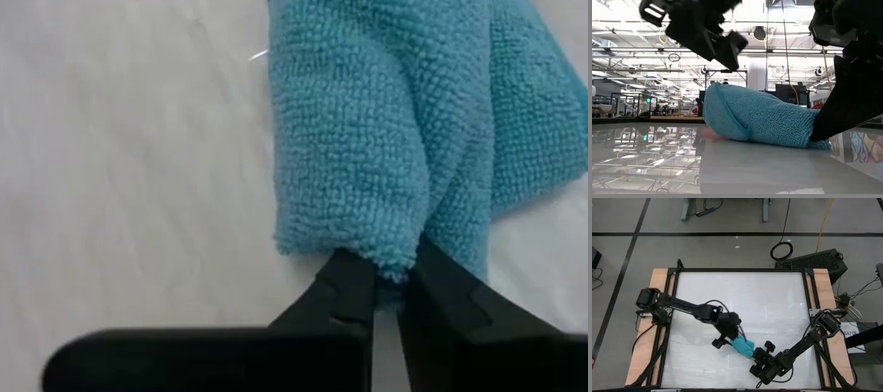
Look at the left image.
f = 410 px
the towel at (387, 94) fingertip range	38 millimeters
